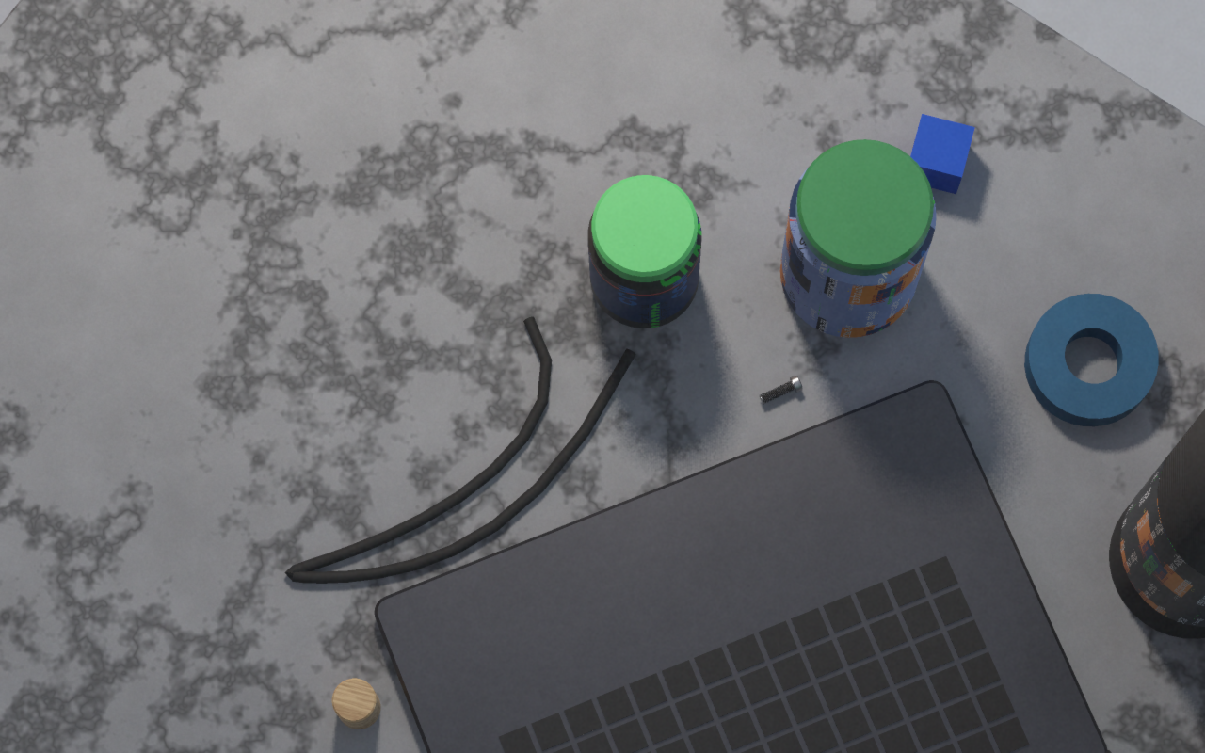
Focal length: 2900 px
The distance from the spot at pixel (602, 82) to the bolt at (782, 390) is twenty-one centimetres.
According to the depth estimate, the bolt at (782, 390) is one hundred sixty-two centimetres from the camera.
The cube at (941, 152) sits one hundred sixty-three centimetres from the camera.
